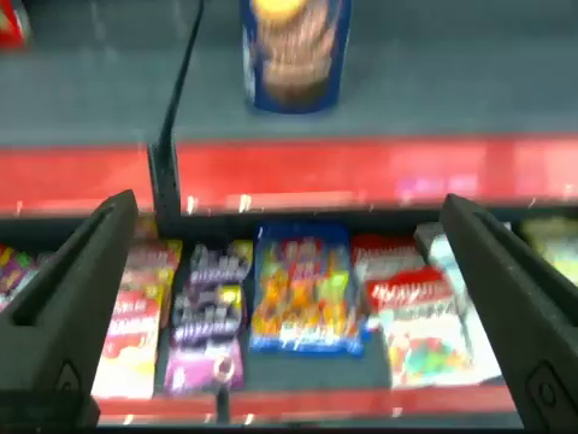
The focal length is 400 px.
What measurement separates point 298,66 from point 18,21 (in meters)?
0.31

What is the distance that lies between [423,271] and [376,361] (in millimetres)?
156

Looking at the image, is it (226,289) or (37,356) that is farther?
(226,289)

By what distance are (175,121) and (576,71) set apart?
0.29 metres

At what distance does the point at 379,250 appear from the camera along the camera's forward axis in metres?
0.69

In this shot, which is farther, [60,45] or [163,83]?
[60,45]

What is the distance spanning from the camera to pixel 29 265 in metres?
0.65

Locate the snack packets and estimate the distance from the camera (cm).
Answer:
[298,300], 58.5 cm

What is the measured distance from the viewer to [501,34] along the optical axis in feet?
1.19

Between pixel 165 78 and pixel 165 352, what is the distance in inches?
15.62

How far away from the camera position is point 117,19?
37.6cm

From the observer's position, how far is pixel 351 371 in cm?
54.5

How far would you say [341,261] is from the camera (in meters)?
0.64

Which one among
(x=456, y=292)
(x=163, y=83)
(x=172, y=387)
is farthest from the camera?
(x=456, y=292)

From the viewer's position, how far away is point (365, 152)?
0.24 m

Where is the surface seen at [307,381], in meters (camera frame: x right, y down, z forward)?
(0.024, 0.222, 0.531)

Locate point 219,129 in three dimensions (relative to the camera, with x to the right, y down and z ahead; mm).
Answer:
(-43, -54, 243)

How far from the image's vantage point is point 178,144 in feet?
0.78
